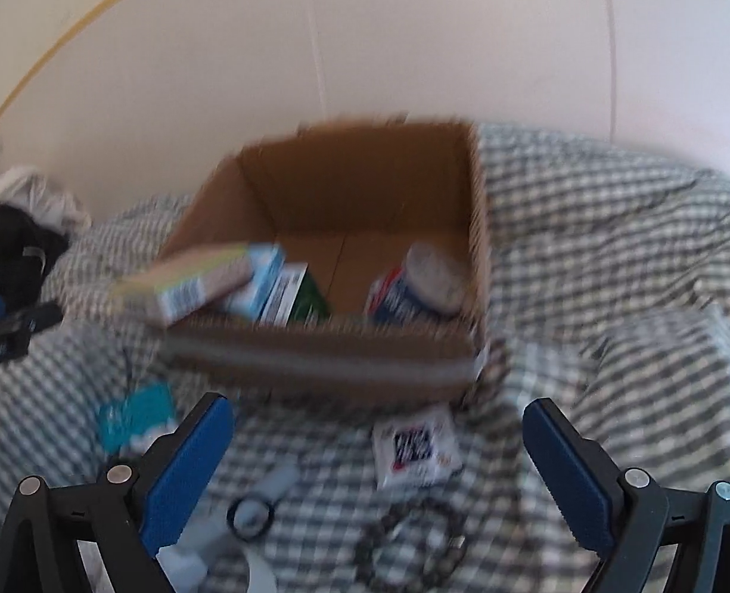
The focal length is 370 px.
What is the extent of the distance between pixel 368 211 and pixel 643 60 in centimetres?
43.3

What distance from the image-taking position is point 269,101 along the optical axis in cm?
48.0

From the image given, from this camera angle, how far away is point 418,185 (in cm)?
37.8

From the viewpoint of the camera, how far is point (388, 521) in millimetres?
222

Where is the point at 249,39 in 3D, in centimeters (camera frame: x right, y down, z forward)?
(-17.4, -37.6, 42.5)

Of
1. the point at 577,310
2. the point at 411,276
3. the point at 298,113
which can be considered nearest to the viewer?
the point at 411,276

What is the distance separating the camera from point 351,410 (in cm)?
32.3

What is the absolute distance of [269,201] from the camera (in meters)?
0.439

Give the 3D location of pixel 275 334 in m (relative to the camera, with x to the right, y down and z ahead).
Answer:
(-0.057, 0.024, 0.229)

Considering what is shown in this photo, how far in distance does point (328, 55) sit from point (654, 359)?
0.508m

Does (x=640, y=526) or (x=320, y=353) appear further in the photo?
(x=320, y=353)

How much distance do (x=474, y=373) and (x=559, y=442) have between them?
158 mm

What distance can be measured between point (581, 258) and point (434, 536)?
0.952ft

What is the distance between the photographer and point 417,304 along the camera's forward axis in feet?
0.845

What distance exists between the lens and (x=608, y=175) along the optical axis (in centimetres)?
31.9

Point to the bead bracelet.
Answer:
(410, 550)

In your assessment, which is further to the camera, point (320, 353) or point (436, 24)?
point (436, 24)

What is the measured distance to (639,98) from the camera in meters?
0.333
